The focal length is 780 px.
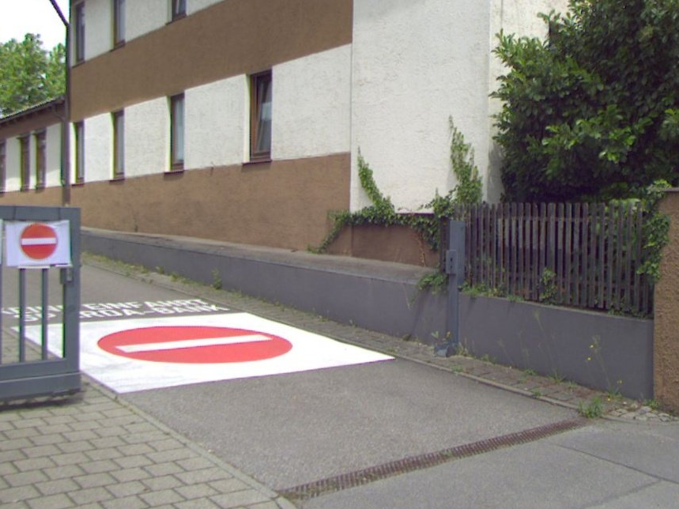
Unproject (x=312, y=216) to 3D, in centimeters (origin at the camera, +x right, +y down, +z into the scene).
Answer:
(-39, -54, 1182)

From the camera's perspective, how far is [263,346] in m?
8.19

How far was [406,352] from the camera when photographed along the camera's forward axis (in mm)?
8169

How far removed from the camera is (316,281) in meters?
10.3

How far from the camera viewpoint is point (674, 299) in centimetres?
620

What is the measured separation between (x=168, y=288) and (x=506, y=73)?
6.36 m

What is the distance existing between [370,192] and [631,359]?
4.87 meters

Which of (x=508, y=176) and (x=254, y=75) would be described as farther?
(x=254, y=75)

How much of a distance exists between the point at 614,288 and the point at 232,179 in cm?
820

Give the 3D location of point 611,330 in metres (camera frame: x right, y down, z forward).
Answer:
(2.38, 0.64, 6.74)

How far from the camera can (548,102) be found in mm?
7583

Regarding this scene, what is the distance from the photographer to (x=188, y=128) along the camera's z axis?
1499 cm

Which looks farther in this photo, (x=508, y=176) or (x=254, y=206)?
(x=254, y=206)

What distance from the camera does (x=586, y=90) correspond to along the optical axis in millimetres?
7577

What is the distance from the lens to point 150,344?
7.99m

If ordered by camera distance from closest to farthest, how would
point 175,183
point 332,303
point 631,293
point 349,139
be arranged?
point 631,293 → point 332,303 → point 349,139 → point 175,183

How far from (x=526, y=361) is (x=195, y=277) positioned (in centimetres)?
690

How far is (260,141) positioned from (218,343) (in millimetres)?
6679

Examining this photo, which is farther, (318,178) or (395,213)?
(318,178)

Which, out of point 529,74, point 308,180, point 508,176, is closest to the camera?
point 529,74

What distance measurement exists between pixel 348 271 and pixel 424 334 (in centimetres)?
148

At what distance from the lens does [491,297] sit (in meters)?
7.86

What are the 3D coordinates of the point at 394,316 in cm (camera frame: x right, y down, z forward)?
(64, 69, 907)
